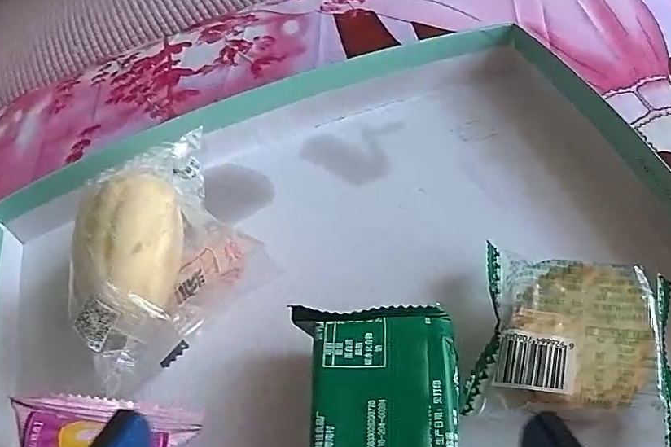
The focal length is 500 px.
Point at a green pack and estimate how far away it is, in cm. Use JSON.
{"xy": [384, 425], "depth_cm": 13.4}
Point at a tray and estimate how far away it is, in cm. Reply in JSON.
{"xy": [627, 202], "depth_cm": 18.5}
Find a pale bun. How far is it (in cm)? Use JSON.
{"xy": [128, 254], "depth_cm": 15.4}
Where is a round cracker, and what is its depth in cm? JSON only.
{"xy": [584, 335], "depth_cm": 14.2}
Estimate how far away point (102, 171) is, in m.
0.22
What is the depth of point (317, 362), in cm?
14.7
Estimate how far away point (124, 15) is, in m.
0.37
